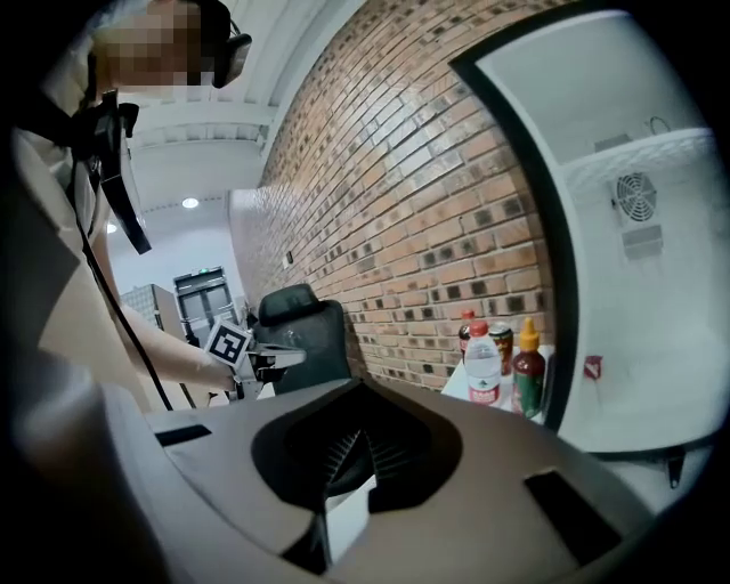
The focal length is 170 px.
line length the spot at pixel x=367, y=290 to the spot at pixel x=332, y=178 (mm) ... 567
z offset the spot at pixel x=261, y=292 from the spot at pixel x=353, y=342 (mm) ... 1722
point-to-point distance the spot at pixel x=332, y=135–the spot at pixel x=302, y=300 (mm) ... 838
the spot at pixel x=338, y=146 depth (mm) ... 653
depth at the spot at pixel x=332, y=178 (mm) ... 740
